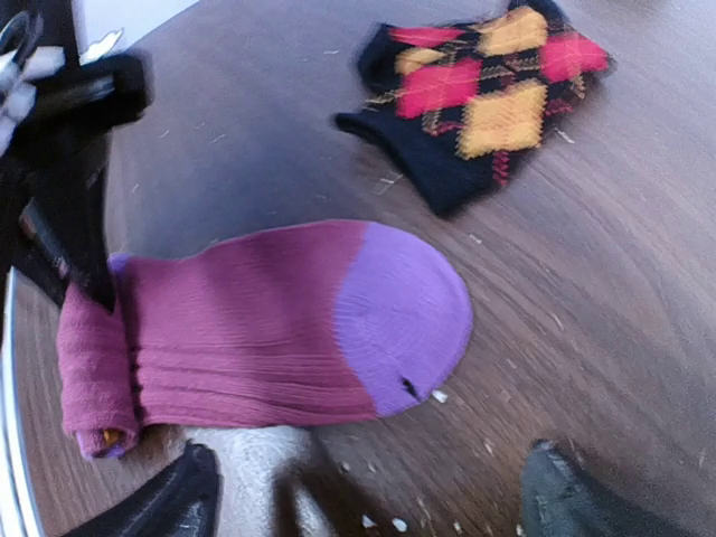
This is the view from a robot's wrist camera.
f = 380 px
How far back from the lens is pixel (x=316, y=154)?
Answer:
Seen from the camera, pixel (x=316, y=154) lies at a depth of 178 mm.
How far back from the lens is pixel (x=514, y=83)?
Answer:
Seen from the camera, pixel (x=514, y=83) lies at a depth of 159 mm.
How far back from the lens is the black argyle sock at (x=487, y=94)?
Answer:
Seen from the camera, the black argyle sock at (x=487, y=94) lies at a depth of 159 mm.
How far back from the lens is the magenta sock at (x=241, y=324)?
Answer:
Seen from the camera, the magenta sock at (x=241, y=324) lies at a depth of 132 mm.
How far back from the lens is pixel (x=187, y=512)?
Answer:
Seen from the camera, pixel (x=187, y=512) lies at a depth of 78 mm.
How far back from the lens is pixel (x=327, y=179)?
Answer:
Seen from the camera, pixel (x=327, y=179) lies at a depth of 167 mm.
